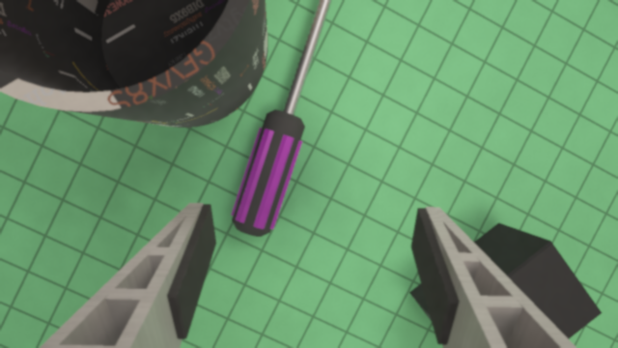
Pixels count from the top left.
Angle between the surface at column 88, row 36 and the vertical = 1°
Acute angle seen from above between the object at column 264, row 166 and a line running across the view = 72°
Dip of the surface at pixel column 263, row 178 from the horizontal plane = 7°
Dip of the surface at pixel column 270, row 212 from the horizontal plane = 52°
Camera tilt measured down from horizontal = 84°
